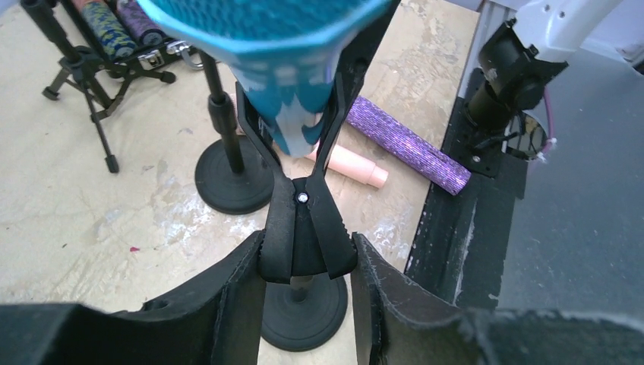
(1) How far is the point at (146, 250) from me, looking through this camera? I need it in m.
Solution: 0.371
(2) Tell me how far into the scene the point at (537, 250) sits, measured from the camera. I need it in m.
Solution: 0.411
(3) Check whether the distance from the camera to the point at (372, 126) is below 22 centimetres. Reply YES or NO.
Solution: NO
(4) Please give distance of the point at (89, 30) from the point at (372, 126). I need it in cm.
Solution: 42.9
